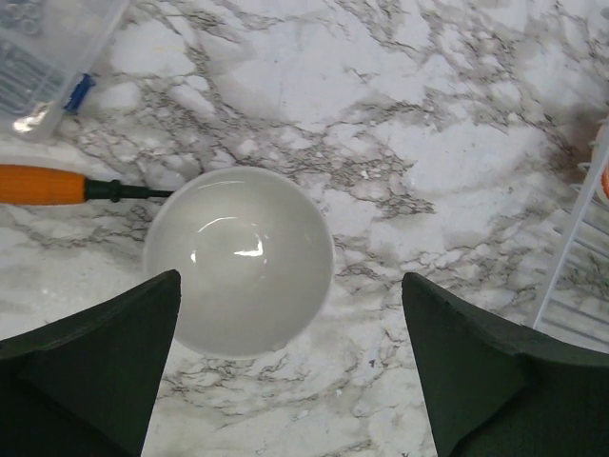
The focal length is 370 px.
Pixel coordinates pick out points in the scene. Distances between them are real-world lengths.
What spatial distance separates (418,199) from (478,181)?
0.254 ft

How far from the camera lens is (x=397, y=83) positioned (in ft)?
1.132

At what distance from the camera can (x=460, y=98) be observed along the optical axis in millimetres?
372

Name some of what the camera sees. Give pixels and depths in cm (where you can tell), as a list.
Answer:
- clear plastic box [43, 57]
- screwdriver [43, 184]: 24.5 cm

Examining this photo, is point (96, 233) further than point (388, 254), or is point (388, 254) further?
point (388, 254)

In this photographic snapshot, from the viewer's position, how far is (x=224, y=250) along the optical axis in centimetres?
30.8

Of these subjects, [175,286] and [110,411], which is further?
[175,286]

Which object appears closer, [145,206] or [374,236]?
[145,206]

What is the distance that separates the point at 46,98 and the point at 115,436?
0.211 meters

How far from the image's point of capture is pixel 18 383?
0.066 meters

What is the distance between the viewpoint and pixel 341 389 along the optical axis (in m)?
0.384

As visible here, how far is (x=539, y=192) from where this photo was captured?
0.430 meters

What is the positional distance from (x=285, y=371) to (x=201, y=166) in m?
0.206

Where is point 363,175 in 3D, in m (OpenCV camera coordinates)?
(0.052, -0.054, 0.350)

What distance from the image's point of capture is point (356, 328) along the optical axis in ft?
1.236

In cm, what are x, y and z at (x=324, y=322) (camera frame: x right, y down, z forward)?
(1.7, 8.7, 36.3)

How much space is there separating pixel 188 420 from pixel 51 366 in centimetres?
30.1

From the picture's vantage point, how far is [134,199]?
0.287m
